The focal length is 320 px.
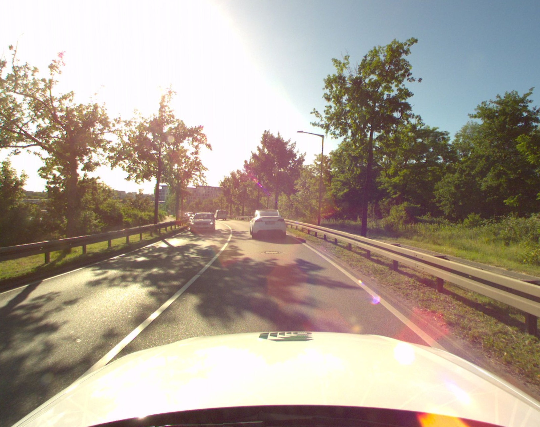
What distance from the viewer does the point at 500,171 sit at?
2112 cm

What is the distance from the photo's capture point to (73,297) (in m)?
6.11

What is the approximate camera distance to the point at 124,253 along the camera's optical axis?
12.4m

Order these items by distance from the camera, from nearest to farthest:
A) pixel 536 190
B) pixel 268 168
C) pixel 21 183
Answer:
1. pixel 21 183
2. pixel 536 190
3. pixel 268 168

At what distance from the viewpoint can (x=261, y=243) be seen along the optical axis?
15.1 m

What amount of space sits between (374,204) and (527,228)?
1801 cm

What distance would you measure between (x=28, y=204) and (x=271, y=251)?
10545 millimetres

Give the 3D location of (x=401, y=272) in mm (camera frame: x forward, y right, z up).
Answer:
(7256, 3023, -1321)

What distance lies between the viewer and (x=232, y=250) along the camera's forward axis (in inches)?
500

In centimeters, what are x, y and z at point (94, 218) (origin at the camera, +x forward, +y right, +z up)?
(2107, -1119, -32)

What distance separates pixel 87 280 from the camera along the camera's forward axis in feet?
24.7

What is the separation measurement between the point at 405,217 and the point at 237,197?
3744 cm

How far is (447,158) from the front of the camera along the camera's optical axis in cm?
3687

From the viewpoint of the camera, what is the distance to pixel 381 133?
34.2 feet

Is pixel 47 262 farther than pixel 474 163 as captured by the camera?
No

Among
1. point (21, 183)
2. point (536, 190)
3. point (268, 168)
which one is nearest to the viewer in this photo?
point (21, 183)

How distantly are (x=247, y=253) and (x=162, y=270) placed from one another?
3.54 m

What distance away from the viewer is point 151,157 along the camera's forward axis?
20225mm

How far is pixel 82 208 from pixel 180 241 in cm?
1089

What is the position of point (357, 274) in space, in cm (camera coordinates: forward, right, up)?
(740, 204, -140)

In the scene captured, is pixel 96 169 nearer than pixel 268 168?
Yes

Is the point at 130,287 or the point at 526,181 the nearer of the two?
the point at 130,287

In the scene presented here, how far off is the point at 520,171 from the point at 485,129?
377 cm
